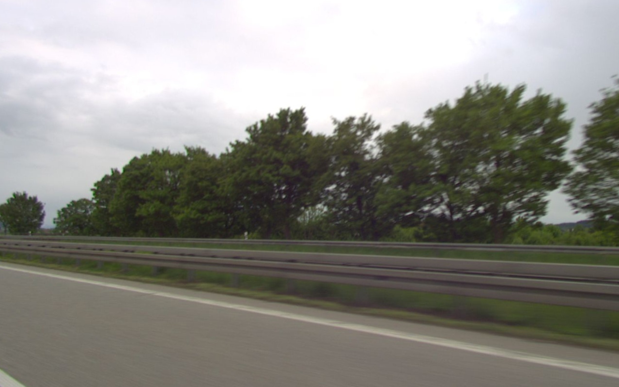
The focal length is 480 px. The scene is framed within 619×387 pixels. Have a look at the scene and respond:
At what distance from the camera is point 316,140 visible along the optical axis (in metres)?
37.1

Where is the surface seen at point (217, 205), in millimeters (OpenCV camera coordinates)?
(-9233, 1158, 49726)

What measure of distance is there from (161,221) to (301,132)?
23.4 m

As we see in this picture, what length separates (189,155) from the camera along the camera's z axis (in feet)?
189

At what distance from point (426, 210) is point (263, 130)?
55.8 feet

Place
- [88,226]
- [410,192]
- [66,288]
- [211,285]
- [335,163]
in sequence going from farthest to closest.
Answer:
[88,226], [335,163], [410,192], [66,288], [211,285]

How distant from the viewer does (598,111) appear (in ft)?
80.8

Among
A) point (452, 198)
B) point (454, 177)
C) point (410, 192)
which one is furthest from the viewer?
point (454, 177)

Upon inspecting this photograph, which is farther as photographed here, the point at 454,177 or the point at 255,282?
the point at 454,177

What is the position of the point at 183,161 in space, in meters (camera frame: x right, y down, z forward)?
(-14.47, -3.58, 57.45)

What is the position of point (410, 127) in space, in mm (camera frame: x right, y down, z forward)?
(6266, -3968, 29850)

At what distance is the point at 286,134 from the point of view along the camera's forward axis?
41598 millimetres

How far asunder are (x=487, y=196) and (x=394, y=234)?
10.7 m

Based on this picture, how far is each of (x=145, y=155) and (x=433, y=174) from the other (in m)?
41.0

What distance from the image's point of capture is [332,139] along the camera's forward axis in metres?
36.1

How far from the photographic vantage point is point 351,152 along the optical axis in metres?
35.1

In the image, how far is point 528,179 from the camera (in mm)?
26409

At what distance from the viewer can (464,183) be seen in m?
30.3

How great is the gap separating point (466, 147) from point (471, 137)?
217 centimetres

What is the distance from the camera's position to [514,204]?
2884 centimetres

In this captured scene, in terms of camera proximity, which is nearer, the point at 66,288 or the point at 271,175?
the point at 66,288

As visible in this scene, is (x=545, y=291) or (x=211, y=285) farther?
(x=211, y=285)

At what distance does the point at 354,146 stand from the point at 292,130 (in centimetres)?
812
